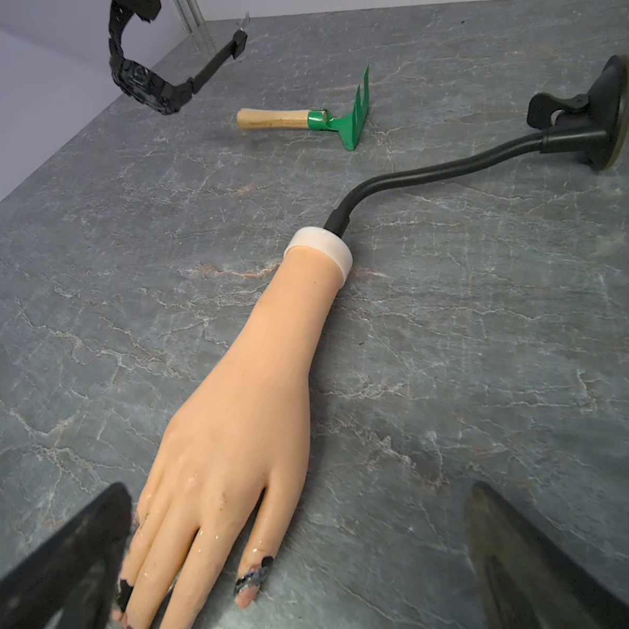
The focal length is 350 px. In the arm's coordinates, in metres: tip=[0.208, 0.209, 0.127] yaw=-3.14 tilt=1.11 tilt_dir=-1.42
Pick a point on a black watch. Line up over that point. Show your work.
Black watch: pixel (143, 85)
Going straight down, the gripper lands at: (359, 544)
Error right in the picture: about -0.133 m
Error up in the picture: about 0.295 m
Picture right, in the arm's axes = (cos(yaw), sin(yaw)) = (cos(-3.14), sin(-3.14)) = (-1.000, -0.002)
Picture up, in the arm's axes = (-sin(yaw), cos(yaw)) = (0.002, -1.000)
Move = error right * picture right + error up * picture up = -0.133 * (-1.000, -0.002) + 0.295 * (0.002, -1.000) = (0.134, -0.295) m
New position = tip + move = (0.208, 0.209) + (0.134, -0.295) = (0.342, -0.086) m
Length of the move = sqrt(0.134^2 + (-0.295)^2) = 0.324 m
Lined up to begin with (within 0.02 m)? 0.324 >= 0.02, so no
